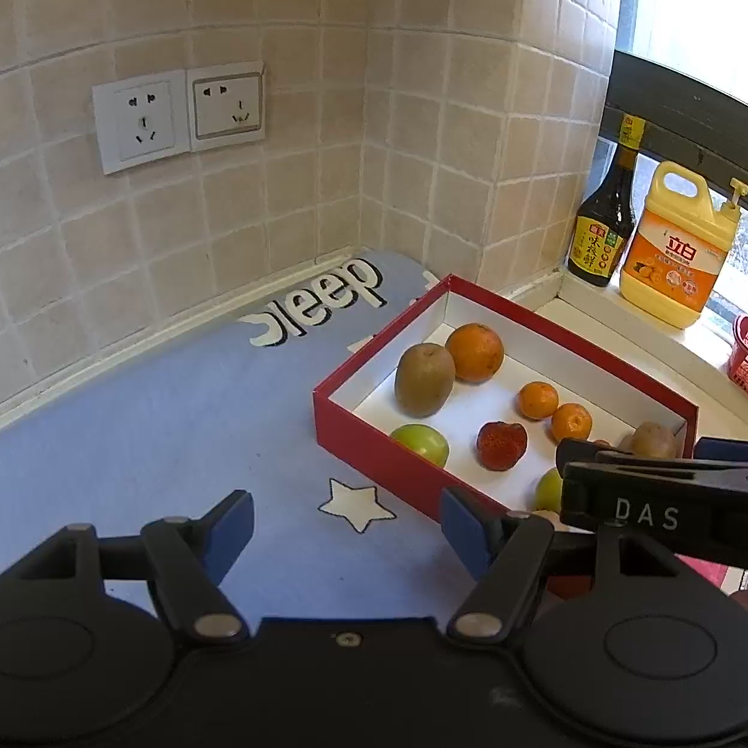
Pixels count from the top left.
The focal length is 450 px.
Looking at the picture, what's the actual width of the kiwi at (427, 366), in cm? Number only.
5.1
Can you estimate how far the tiny orange fruit at (536, 398) is from the box at (350, 428), in cm? Number only.
18.4
